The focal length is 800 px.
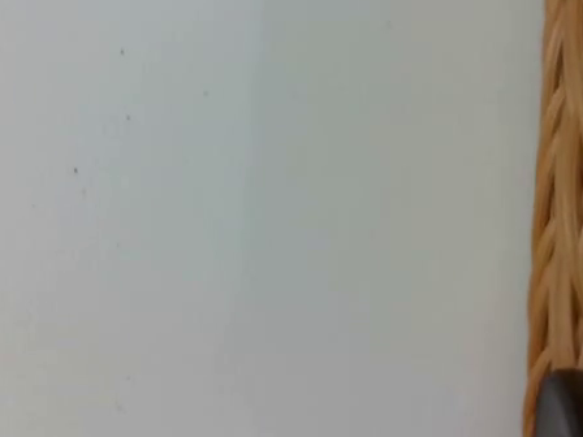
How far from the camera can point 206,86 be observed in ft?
0.521

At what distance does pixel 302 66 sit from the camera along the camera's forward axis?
0.164 meters

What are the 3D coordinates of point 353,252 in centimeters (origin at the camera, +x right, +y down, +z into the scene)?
(1.3, 0.7, 16.5)

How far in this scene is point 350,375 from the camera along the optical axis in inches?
6.44

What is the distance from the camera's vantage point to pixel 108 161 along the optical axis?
153mm

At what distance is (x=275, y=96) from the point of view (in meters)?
0.162

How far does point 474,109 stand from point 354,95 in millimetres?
27

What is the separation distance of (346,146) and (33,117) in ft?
0.200

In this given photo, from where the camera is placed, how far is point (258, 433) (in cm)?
15.9

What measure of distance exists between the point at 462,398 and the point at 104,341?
74mm

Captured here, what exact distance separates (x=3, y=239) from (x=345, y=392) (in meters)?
0.072

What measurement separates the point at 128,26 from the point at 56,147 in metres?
0.027

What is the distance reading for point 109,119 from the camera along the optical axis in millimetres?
154

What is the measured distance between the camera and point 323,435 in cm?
16.1

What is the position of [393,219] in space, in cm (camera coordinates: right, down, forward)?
(2.2, 0.0, 16.8)

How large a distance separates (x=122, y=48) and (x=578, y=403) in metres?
0.104

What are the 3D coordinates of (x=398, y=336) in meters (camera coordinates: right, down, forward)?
(0.022, 0.025, 0.166)

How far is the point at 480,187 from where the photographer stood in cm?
17.2
